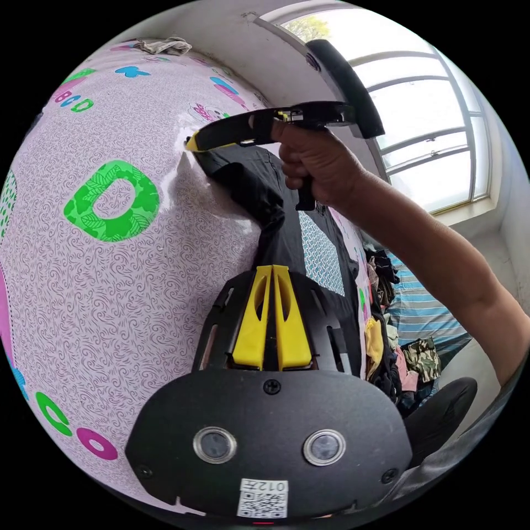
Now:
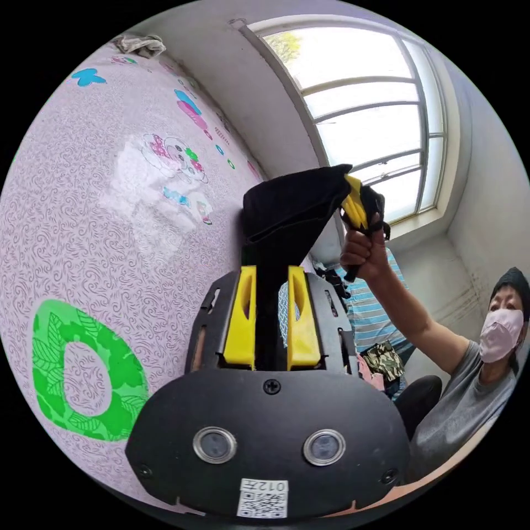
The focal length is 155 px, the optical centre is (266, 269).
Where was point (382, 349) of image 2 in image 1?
[424, 346]
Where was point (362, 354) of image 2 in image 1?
[402, 347]
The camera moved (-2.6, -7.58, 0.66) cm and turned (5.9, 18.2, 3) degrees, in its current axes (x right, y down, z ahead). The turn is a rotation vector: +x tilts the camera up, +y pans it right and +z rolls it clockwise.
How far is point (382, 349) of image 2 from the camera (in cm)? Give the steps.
Same point in image 1: (424, 346)
Lens distortion: too large to triangulate
Depth by eye ≈ 124.6 cm
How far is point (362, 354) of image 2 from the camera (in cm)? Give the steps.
Same point in image 1: (402, 347)
Lens distortion: too large to triangulate
Depth by eye ≈ 132.1 cm
